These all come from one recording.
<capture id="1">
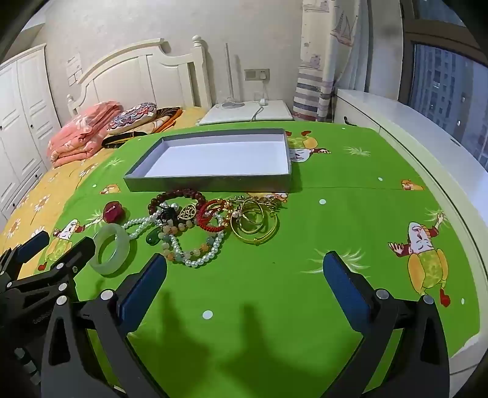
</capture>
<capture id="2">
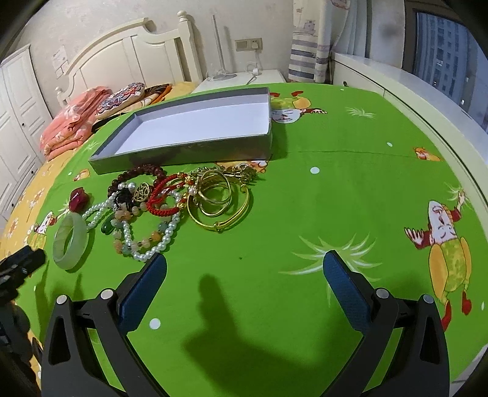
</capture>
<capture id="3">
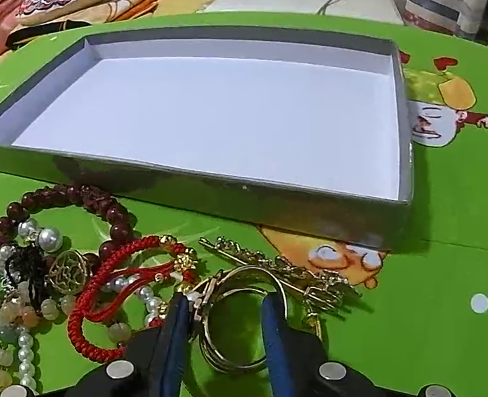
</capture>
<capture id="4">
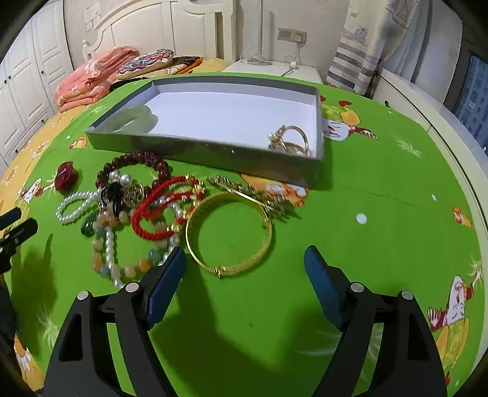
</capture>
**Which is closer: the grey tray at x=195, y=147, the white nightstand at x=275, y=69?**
grey tray

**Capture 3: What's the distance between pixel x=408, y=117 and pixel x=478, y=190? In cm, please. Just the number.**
6.2

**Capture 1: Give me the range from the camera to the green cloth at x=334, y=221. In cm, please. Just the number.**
22.7

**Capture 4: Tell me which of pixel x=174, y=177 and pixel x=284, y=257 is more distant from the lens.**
pixel x=174, y=177

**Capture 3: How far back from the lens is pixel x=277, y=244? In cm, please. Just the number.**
15.8

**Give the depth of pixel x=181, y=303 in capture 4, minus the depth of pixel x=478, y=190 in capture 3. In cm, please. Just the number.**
-6.7

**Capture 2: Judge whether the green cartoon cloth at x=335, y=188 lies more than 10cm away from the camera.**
yes

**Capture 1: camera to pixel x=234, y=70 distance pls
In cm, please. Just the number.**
108.2

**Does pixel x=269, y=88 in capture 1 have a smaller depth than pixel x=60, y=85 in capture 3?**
no

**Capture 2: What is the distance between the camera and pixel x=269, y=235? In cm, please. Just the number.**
14.9

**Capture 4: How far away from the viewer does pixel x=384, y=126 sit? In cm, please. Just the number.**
23.1

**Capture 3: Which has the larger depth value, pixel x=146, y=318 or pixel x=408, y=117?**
pixel x=408, y=117

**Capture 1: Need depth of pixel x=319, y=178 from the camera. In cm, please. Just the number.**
29.0

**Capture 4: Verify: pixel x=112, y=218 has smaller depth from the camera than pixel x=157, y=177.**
yes

